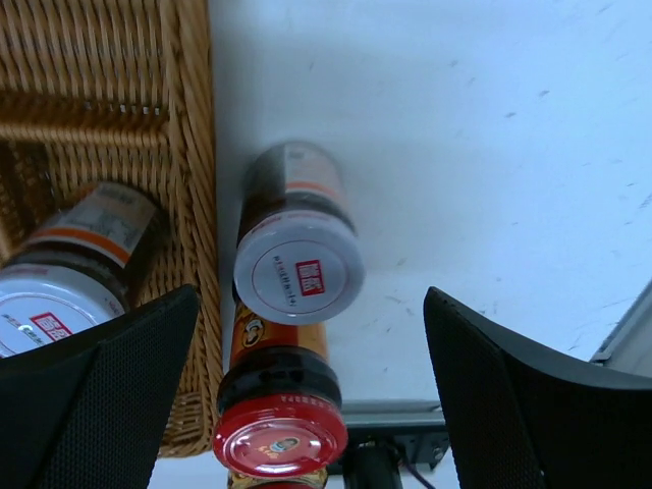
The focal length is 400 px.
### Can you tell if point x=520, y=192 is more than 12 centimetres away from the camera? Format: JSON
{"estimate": true}

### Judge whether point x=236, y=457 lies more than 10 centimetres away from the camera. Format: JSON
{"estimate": true}

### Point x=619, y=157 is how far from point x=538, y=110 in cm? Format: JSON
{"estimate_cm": 8}

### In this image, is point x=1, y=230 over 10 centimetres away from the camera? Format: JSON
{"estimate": true}

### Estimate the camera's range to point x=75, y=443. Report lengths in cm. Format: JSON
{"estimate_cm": 8}

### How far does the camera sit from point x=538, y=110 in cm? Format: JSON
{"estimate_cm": 25}

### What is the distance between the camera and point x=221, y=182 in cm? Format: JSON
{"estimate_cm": 25}

